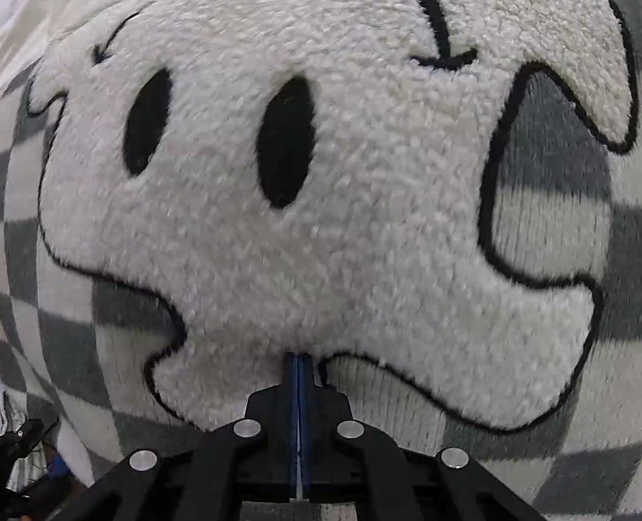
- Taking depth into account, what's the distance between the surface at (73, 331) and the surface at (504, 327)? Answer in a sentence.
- Going straight from the surface at (73, 331) to the surface at (504, 327) covers 20.0 centimeters.
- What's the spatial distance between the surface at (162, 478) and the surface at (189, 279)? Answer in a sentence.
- Measured point to point, the surface at (162, 478) and the surface at (189, 279) are 7.5 centimeters apart.
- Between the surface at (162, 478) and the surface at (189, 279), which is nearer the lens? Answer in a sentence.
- In the comparison between the surface at (189, 279) and the surface at (162, 478), the closer to the camera is the surface at (162, 478).
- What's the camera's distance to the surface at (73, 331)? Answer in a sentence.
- The camera is separated from the surface at (73, 331) by 13.8 centimeters.
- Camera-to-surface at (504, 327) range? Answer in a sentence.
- The range from the camera to the surface at (504, 327) is 9.8 centimeters.
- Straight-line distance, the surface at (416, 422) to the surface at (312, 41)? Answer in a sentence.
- In the real scene, the surface at (416, 422) and the surface at (312, 41) are separated by 14.4 centimeters, point to point.
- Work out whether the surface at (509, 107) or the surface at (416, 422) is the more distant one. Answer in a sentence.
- When the surface at (509, 107) and the surface at (416, 422) are compared by camera distance, the farther is the surface at (416, 422).
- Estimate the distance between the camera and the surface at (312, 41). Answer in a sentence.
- The camera sees the surface at (312, 41) at a depth of 9.7 centimeters.
